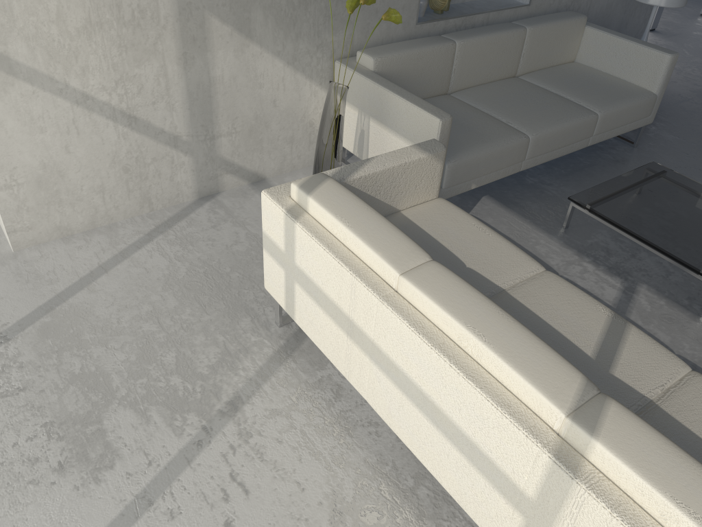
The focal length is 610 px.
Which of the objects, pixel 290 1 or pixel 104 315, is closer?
pixel 104 315

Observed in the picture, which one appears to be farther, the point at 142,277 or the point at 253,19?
the point at 253,19

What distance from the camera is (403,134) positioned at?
283cm

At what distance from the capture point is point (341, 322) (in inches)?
74.4

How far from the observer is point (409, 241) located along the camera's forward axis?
1.77 metres

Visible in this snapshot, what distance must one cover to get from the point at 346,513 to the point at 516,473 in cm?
61

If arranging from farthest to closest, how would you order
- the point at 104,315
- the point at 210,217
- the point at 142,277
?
the point at 210,217, the point at 142,277, the point at 104,315

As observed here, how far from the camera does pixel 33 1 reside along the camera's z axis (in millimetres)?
2199

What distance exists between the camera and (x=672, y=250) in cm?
263

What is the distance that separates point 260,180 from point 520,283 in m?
1.65

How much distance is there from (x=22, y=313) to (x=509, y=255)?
1874mm

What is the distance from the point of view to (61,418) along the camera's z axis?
1992 millimetres

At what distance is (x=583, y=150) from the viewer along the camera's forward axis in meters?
3.77

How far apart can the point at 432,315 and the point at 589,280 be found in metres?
1.44

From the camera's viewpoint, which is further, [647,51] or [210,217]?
[647,51]

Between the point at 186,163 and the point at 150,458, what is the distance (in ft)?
4.96

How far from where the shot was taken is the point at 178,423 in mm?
2006

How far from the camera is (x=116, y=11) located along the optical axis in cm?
238

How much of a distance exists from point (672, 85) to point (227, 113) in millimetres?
3679

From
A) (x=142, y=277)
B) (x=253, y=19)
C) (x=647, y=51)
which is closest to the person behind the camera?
(x=142, y=277)

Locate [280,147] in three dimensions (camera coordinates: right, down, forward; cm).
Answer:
(-38, -61, 322)

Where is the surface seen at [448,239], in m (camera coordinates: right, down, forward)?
(0.36, -0.09, 2.26)

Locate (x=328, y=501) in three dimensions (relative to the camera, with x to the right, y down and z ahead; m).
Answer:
(-0.07, 0.71, 1.82)
